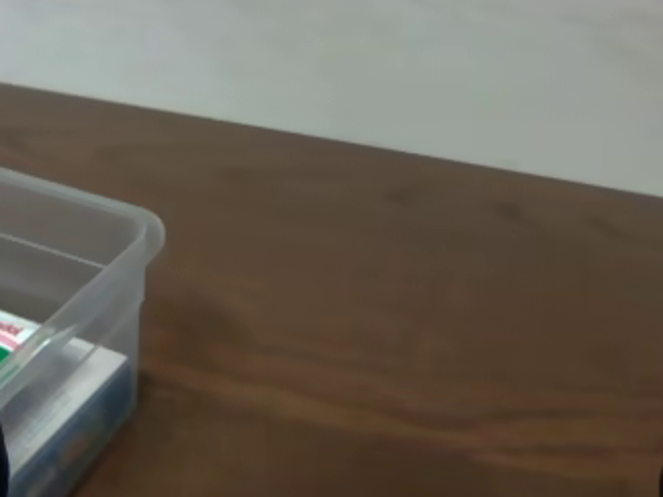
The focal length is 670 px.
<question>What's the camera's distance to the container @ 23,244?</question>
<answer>About 314 mm.</answer>
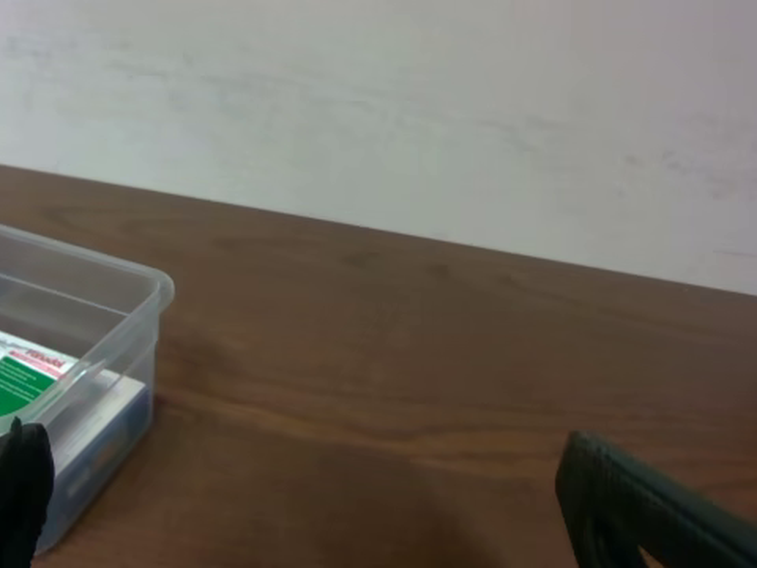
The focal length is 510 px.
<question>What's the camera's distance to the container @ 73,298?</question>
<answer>About 313 mm.</answer>
